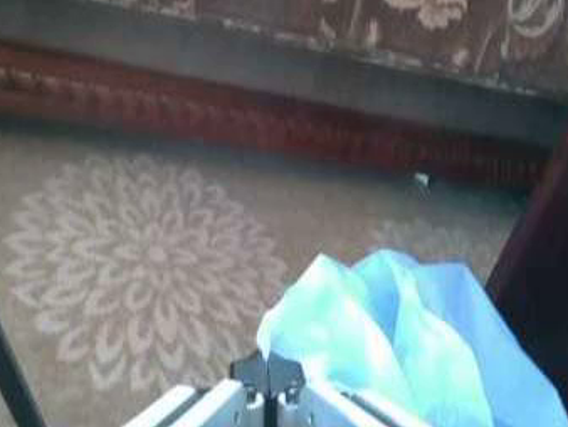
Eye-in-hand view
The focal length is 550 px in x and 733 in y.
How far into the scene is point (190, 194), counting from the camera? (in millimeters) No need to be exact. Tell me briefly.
Its depth is about 1002 mm.

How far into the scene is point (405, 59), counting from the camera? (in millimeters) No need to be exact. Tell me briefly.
Its depth is about 940 mm.

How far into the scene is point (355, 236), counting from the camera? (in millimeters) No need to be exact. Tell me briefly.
Its depth is about 1103 mm.

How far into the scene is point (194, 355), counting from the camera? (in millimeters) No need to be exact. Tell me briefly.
Its depth is about 757 mm.

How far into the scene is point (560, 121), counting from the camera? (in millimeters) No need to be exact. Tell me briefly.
Its depth is about 1262 mm.

